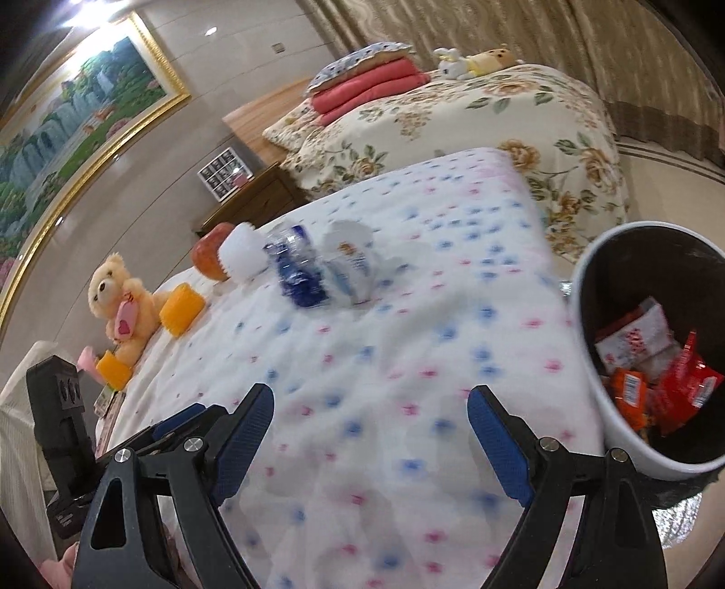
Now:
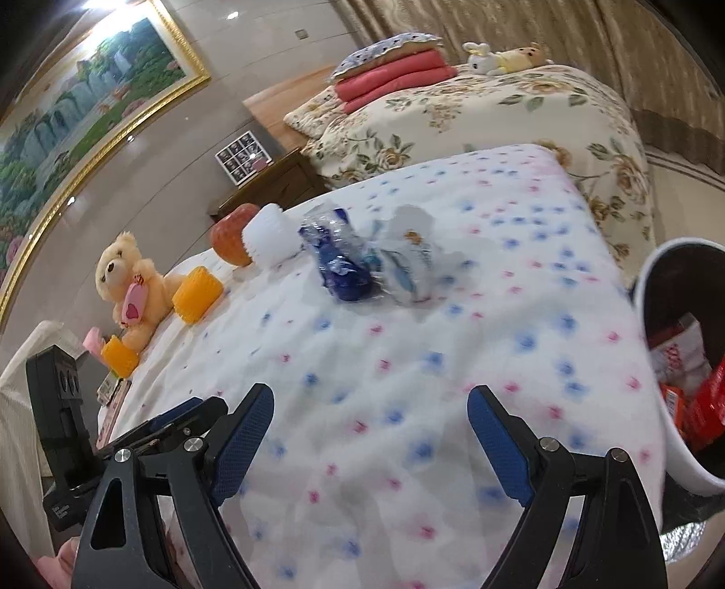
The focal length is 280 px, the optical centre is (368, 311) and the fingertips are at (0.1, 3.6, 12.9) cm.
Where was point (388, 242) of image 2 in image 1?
[326, 254]
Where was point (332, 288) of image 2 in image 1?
[290, 296]
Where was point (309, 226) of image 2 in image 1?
[271, 243]
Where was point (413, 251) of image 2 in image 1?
[348, 260]
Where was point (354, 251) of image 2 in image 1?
[308, 263]
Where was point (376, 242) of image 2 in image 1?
[318, 255]
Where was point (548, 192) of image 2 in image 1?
[487, 194]
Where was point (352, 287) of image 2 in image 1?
[306, 294]
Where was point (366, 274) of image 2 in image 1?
[316, 283]
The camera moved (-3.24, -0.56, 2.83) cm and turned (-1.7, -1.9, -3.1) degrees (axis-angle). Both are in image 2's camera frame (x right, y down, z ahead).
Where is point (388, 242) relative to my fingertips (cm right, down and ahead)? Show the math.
In image 1: (326, 254)
Lens distortion: small
Without the rotation = (326, 254) rotated by (1.7, 1.9, 3.1) degrees = (339, 244)
Disparity in x = 339 - 388 = -49 px
Pixels from centre = 339 - 368 = -29 px
Depth = (focal length * move right - pixels from centre * move ahead) / disparity = (280 * (-3.24) - (-29) * 2.83) / (-49) = (-907.2 - (-82.07)) / (-49) = -825.13 / (-49) = 16.8 cm
Right of the camera = (x - centre x) * depth / focal length = (388 - 368) * 16.8 / 280 = 1.2 cm
Down from the camera = (y - centre y) * depth / focal length = (242 - 311) * 16.8 / 280 = -4.1 cm
Offset = (right, down, depth) - fingertips = (1.2, -4.1, 16.8) - (0.1, 3.6, 12.9) = (1.1, -7.7, 3.9) cm
Between the fingers? no
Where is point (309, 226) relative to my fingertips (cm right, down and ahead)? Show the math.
In image 1: (271, 243)
Lens distortion: too large to triangulate
Estimated depth ≈ 23.3 cm
Right of the camera ≈ -5.2 cm
Down from the camera ≈ -7.4 cm
Offset = (right, down, depth) - fingertips = (-5.2, -7.4, 23.3) - (0.1, 3.6, 12.9) = (-5.3, -11.0, 10.4) cm
Between the fingers? no
